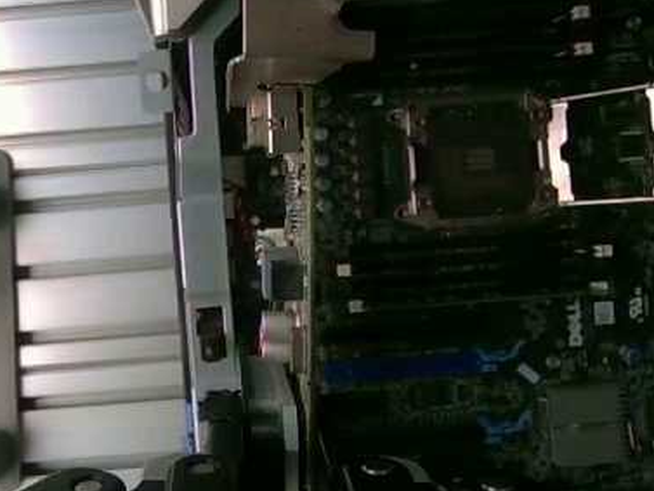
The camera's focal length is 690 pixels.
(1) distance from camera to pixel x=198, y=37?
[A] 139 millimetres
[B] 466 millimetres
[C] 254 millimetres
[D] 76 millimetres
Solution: [C] 254 millimetres
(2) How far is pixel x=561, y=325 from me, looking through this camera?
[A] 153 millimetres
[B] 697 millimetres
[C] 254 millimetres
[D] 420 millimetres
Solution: [D] 420 millimetres
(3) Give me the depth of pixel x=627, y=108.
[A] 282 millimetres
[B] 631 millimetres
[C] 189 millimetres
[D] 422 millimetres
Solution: [D] 422 millimetres
